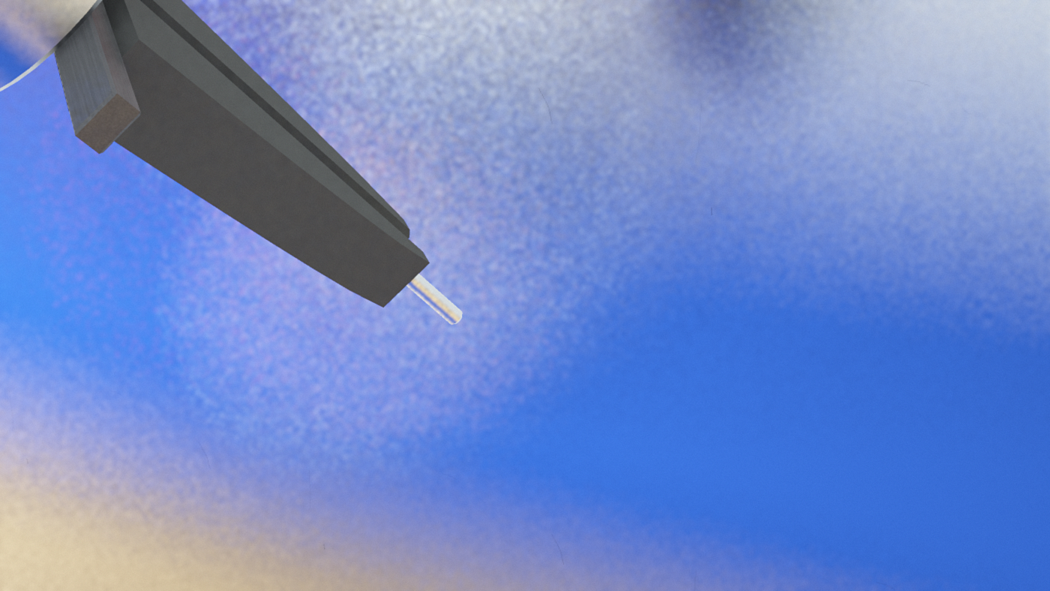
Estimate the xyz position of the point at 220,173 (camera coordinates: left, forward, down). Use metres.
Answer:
(0.058, 0.294, -0.023)

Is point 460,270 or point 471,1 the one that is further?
point 460,270

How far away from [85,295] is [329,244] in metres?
0.30

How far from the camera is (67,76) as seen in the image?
263 millimetres

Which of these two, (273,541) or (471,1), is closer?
(471,1)

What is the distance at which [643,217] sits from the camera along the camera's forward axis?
1.496ft

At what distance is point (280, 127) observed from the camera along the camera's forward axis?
0.32 metres

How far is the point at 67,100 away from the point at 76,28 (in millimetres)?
23

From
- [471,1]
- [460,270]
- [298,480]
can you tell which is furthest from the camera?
[298,480]

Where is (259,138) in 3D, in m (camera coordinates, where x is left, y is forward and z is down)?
(0.051, 0.293, -0.030)

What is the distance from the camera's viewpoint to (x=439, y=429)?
1.721 feet

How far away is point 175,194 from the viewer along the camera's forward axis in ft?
1.80

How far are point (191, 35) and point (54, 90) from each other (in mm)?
266

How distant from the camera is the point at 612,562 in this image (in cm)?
50.7

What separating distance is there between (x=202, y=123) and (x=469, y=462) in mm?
257

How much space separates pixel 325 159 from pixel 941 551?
0.22 m

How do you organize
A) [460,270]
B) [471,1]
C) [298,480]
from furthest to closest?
[298,480], [460,270], [471,1]

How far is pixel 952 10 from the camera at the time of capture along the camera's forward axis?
390 mm

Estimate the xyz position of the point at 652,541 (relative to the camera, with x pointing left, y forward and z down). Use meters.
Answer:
(-0.041, 0.496, 0.079)

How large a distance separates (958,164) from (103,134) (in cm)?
23.9

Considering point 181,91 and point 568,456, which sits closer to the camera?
point 181,91

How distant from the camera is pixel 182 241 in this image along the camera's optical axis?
554 mm

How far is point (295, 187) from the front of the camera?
0.30m
